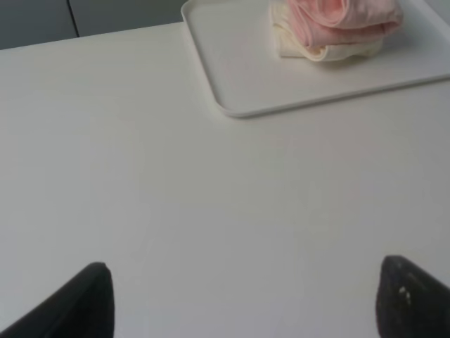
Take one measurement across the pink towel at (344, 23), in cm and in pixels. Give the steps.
True span ≈ 13.9 cm
Edge pixels: (290, 23), (401, 23)
Apparent span = 401 - 290 = 111 px
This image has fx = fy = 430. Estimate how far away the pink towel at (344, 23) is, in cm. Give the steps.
Depth = focal length × true span / apparent span = 430 × 13.9 / 111 = 53.8 cm
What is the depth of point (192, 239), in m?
0.40
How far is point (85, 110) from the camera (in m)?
0.50
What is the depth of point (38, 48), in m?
0.57
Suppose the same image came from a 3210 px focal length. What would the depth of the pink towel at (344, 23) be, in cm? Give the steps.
Depth = focal length × true span / apparent span = 3210 × 13.9 / 111 = 402.0 cm
